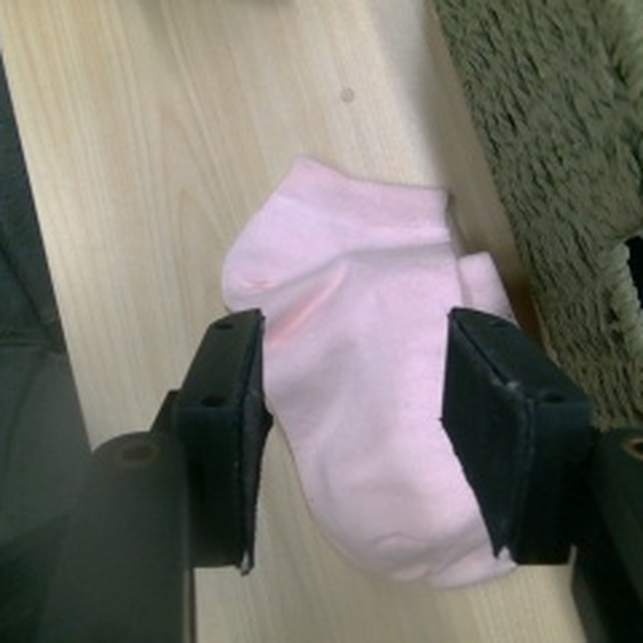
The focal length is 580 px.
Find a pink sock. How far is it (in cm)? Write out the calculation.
Location: (354, 277)
Opposite edges: (309, 161), (481, 580)
Span in the image = sqrt((481 - 309)^2 + (580 - 161)^2) = 453 px
True span: about 17.8 cm
Distance from the camera = focal length * true span / span in the image = 580 * 17.8 / 453 = 22.8 cm
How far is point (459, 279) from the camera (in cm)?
20.4
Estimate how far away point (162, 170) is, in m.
0.259
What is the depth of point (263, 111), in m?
0.254
